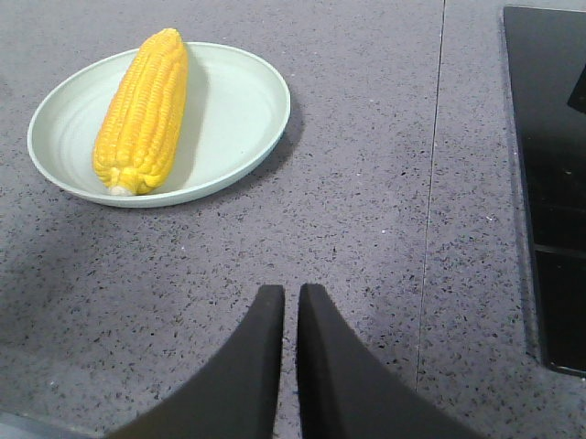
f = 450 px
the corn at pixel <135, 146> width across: 1.9 inches
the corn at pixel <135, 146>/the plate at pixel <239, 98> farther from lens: the plate
